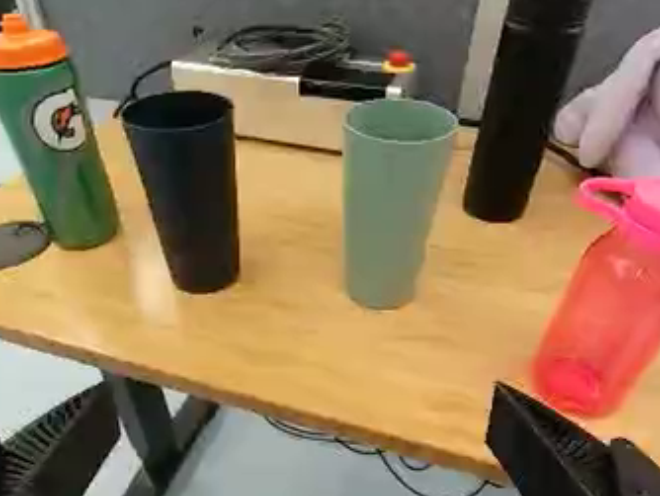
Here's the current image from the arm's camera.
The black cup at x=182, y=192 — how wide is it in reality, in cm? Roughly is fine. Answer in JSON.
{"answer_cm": 7}
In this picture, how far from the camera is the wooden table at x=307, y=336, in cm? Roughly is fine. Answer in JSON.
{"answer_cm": 40}
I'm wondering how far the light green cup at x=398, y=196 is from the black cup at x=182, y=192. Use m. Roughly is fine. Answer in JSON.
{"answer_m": 0.16}
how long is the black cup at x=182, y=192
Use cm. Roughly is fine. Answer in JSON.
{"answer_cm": 17}
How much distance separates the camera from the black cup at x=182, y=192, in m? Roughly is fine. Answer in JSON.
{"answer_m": 0.37}
